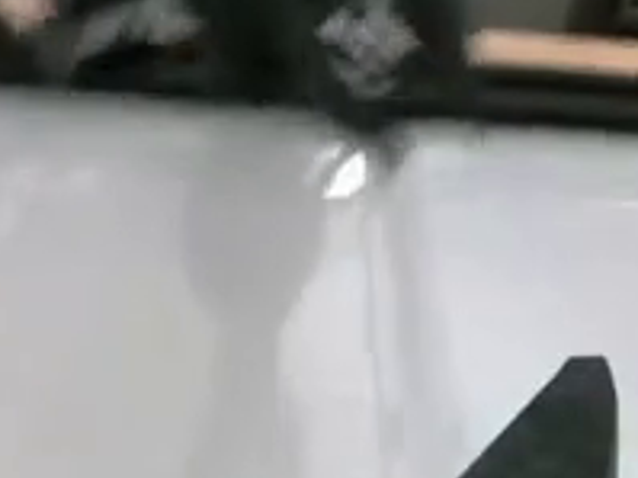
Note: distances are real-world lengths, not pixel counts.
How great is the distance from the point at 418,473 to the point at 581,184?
0.27 m

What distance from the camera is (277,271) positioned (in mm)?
504

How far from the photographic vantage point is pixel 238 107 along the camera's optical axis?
2.145 ft

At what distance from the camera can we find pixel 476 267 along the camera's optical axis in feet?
1.69

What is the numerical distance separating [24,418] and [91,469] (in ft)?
0.13

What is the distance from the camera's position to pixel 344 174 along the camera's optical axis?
0.59m

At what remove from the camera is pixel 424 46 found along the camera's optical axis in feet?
1.14

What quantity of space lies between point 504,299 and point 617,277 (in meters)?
0.07

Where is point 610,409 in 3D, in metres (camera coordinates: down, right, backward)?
(0.015, 0.025, -0.088)

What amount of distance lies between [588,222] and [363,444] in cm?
22.0

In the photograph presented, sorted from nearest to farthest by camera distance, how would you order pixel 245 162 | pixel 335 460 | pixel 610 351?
pixel 335 460 → pixel 610 351 → pixel 245 162

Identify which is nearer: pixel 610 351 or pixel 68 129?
pixel 610 351

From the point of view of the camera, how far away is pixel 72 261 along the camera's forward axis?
504 mm

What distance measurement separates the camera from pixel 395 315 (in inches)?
18.81

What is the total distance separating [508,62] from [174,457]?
414 mm

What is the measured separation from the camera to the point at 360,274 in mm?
505

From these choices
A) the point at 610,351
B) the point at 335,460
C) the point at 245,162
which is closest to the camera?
the point at 335,460

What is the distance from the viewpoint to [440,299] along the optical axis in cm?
48.9

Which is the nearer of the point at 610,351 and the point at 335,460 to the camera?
the point at 335,460

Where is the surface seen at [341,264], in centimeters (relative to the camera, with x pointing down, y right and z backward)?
(1.2, 1.3, -51.2)

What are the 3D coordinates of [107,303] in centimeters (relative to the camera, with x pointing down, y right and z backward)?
(2.7, -8.8, -47.6)

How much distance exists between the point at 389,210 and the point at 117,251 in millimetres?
140
